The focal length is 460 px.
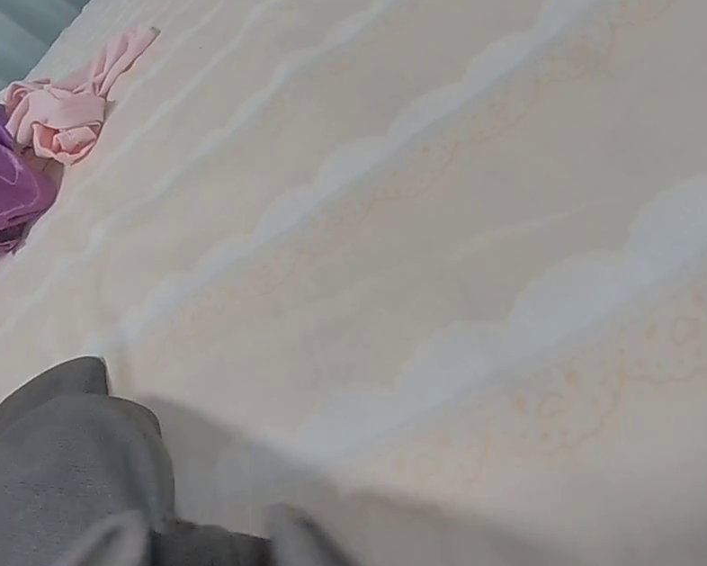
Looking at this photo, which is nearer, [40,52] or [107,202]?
[107,202]

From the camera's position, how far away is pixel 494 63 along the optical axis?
0.462 ft

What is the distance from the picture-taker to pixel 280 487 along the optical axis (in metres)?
0.113

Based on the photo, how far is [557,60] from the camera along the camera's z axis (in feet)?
0.422

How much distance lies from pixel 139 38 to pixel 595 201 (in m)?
0.402

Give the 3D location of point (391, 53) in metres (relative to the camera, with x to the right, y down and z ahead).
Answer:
(0.018, -0.085, 0.169)

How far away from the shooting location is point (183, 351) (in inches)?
6.03

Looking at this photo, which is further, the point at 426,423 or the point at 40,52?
the point at 40,52

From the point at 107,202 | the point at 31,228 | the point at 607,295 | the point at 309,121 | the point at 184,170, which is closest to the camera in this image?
the point at 607,295

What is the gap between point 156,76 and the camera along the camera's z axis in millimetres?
302

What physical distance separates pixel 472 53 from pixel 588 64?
39 millimetres

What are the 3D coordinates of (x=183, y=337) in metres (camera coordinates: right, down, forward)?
(-0.059, 0.020, 0.156)

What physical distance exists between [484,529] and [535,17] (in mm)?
143

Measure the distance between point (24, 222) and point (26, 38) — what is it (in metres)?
1.369

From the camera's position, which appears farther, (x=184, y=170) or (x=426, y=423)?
(x=184, y=170)

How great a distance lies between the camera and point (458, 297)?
11.4 cm

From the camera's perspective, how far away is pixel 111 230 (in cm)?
22.3

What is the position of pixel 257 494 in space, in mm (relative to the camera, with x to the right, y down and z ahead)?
(-22, 55, 115)

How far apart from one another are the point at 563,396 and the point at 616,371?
11mm

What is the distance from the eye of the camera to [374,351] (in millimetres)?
119

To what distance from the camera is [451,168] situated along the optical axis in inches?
5.20

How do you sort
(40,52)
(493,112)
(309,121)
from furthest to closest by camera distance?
(40,52) → (309,121) → (493,112)
